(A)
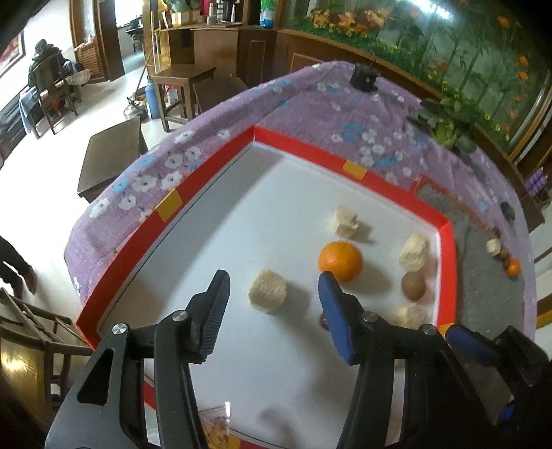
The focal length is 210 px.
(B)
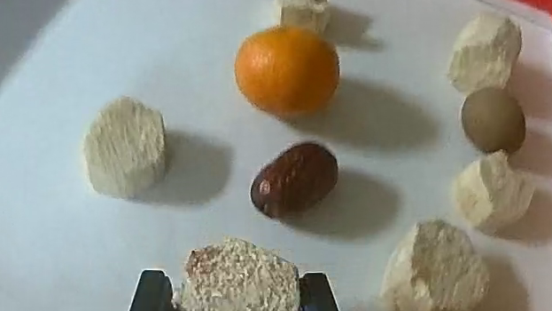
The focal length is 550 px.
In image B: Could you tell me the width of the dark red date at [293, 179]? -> ~1.9 cm
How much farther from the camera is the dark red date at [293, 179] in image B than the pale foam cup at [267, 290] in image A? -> 2.1 cm
